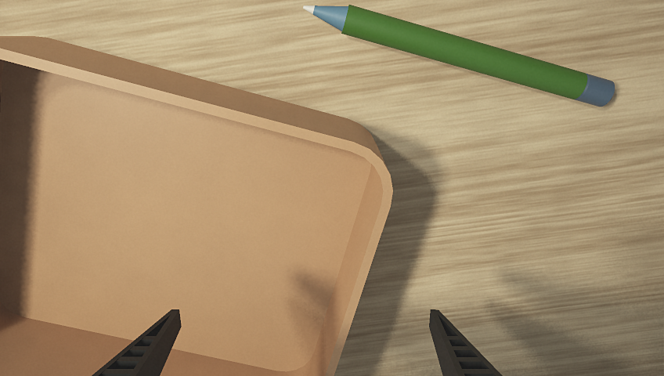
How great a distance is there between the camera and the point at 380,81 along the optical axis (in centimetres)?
21.5

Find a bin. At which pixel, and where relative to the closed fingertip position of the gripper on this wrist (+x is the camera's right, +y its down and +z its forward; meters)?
(175, 218), offset (-0.070, -0.032, 0.064)

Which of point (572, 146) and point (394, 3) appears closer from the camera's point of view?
point (394, 3)

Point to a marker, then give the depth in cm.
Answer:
(466, 53), 19.9 cm

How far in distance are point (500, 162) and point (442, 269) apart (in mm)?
65

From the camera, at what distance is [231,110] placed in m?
0.169

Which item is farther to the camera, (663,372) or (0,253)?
(663,372)

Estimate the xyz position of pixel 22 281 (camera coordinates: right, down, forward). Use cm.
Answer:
(-16.6, 5.0, 24.4)

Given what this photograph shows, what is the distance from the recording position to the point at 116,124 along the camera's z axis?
0.217 m

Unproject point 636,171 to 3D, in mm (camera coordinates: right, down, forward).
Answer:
(155, -8, 231)

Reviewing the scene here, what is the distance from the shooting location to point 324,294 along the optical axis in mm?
248

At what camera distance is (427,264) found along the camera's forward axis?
246mm

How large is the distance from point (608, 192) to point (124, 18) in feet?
0.821

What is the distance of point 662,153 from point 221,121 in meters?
0.219

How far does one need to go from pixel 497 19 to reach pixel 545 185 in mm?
86

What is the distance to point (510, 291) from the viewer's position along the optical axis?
0.252 meters

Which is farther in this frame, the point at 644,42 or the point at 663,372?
the point at 663,372

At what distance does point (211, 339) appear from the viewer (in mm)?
257

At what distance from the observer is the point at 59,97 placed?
0.213 m
